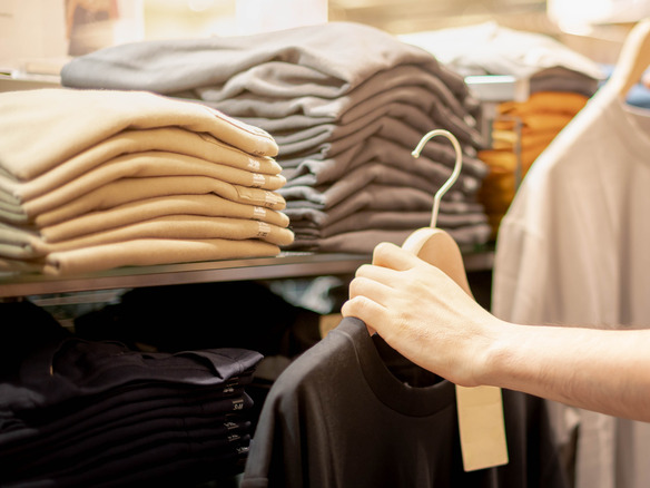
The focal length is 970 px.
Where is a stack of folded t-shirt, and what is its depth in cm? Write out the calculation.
Pixel: (328, 123)
Edges: (75, 59), (479, 186)
Apparent size = √((479 − 75)² + (186 − 59)²) = 423 px
Physical size ≈ 38.7 cm
Depth = focal length × physical size / apparent size = 970 × 38.7 / 423 = 88.7 cm
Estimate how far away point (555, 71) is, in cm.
111.3
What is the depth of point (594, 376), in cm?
66.4
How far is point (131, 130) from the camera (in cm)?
71.3
